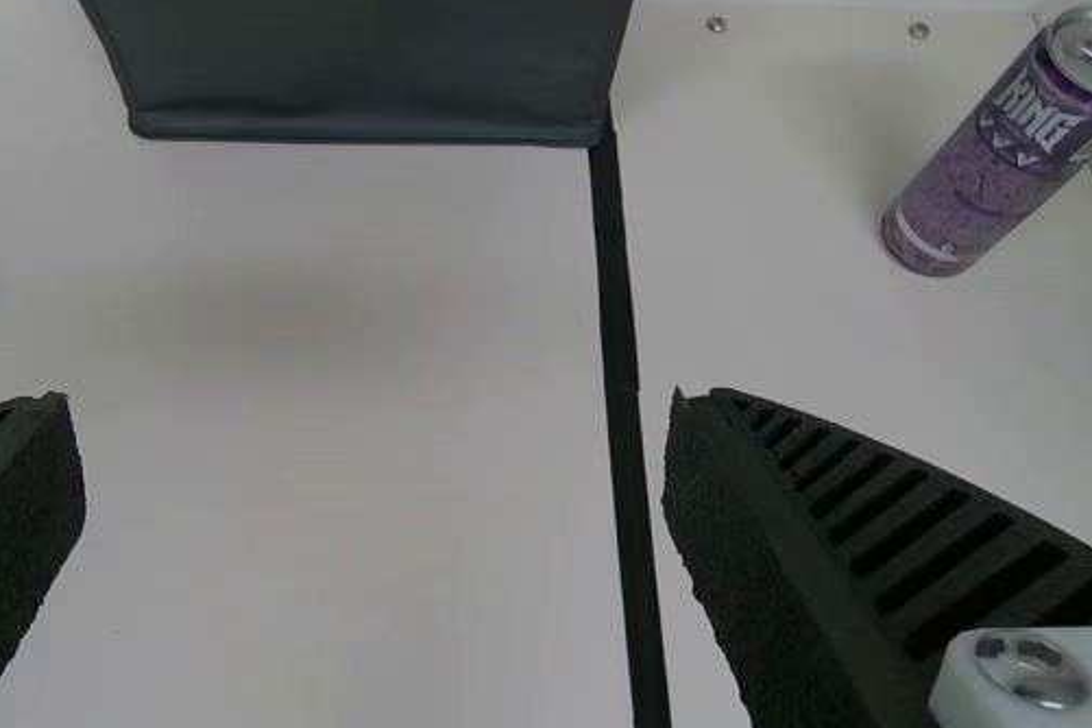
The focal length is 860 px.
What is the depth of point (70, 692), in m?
0.401
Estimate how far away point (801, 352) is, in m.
0.481
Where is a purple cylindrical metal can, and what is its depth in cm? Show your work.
Pixel: (1001, 166)
Opposite edges: (979, 103), (1062, 186)
Apparent size = √((1062 − 979)² + (186 − 103)²) = 117 px
Real size ≈ 5.7 cm
Distance = focal length × real size / apparent size = 860 × 5.7 / 117 = 41.9 cm
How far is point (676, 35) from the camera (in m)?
0.579
